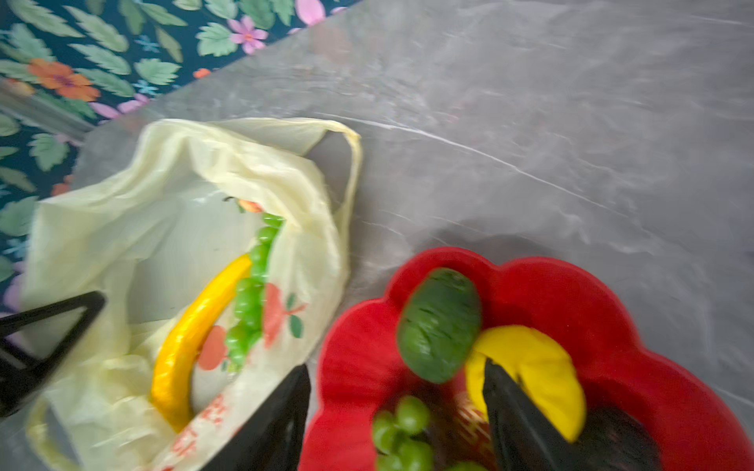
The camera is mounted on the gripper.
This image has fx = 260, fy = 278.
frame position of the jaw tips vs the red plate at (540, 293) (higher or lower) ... lower
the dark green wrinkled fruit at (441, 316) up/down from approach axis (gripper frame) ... down by 0.038 m
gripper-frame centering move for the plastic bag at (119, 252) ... left by 0.307 m, down by 0.070 m
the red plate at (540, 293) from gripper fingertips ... 0.140 m
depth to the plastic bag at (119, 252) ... 0.299 m
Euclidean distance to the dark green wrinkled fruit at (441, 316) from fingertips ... 0.084 m
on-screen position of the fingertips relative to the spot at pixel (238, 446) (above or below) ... above
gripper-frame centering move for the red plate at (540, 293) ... right by 0.105 m, down by 0.035 m
